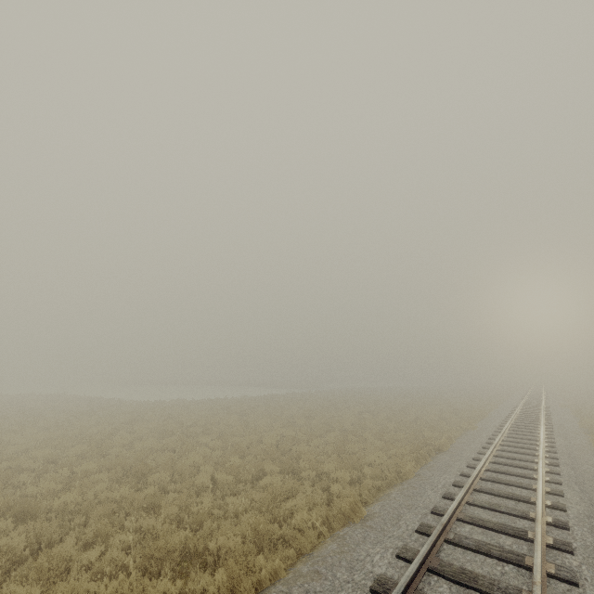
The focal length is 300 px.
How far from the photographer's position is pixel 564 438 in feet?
49.1

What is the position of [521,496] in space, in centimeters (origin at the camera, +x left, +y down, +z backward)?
(-592, 526, -784)

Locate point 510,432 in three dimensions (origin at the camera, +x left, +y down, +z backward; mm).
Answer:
(-11373, 7179, -15789)

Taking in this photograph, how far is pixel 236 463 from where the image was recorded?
35.9 ft

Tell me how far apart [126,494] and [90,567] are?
8.74 feet

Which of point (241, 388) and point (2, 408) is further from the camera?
point (241, 388)

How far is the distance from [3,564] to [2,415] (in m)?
22.5

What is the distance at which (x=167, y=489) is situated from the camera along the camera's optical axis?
30.1ft

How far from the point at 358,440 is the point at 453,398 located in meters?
25.4

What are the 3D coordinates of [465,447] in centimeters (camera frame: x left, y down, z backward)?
(-759, 680, -1338)

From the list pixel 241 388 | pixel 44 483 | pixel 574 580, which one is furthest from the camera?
pixel 241 388

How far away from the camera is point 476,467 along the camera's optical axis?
1009 centimetres

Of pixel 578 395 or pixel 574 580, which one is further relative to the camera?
pixel 578 395

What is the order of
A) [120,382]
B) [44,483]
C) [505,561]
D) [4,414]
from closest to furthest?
[505,561]
[44,483]
[4,414]
[120,382]

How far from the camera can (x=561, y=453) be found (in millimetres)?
12086

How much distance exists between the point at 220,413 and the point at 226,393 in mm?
27537

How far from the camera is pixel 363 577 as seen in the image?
484 centimetres

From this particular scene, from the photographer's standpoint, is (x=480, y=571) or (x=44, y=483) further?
(x=44, y=483)

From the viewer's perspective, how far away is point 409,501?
26.0ft

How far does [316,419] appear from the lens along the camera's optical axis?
2164cm

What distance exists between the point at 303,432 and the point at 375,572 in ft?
39.4
